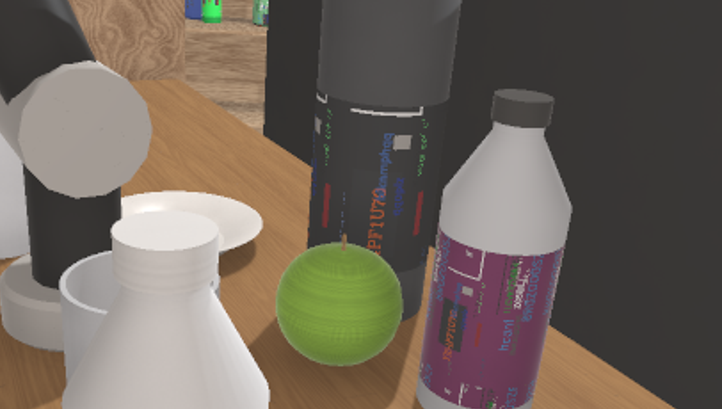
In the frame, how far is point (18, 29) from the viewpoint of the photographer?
42.0cm

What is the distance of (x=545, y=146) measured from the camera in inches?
16.38

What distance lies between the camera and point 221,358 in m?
0.22

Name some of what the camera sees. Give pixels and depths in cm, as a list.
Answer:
- bottle [386, 68]: 49.0 cm

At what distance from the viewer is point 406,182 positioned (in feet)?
1.71

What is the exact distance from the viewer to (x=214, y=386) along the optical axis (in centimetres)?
22.0

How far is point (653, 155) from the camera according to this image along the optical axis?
68.5 centimetres
